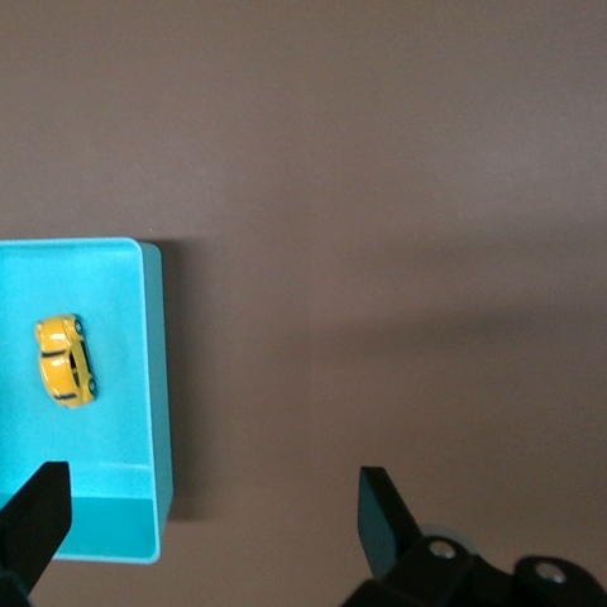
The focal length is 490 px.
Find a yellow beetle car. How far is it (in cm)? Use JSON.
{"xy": [67, 376], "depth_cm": 52.8}
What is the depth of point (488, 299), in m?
0.514
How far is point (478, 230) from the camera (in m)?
0.504
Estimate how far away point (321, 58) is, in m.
0.488
